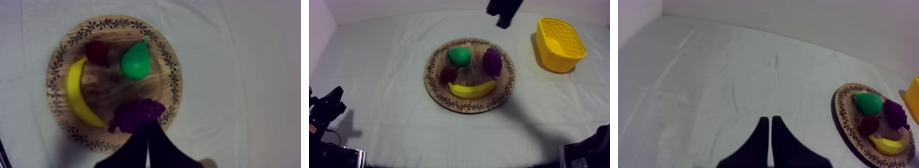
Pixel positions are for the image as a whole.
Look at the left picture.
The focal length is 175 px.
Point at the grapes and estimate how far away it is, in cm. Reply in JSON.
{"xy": [134, 115], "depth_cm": 33.4}
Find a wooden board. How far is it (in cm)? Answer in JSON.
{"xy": [112, 87], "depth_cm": 36.8}
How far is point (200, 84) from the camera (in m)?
0.45
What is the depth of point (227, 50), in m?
0.48
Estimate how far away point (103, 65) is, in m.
0.36
